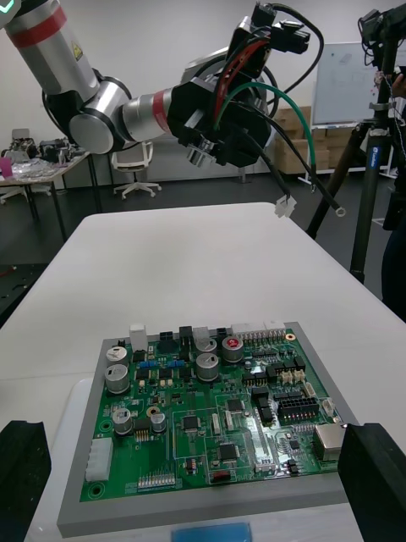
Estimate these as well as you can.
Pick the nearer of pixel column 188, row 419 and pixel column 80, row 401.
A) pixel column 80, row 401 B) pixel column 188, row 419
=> B
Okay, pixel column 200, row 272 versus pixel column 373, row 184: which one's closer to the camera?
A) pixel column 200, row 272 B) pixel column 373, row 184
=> A
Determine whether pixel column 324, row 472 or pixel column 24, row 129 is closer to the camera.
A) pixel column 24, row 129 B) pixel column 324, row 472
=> B
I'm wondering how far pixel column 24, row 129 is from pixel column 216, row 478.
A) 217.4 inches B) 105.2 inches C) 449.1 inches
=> A
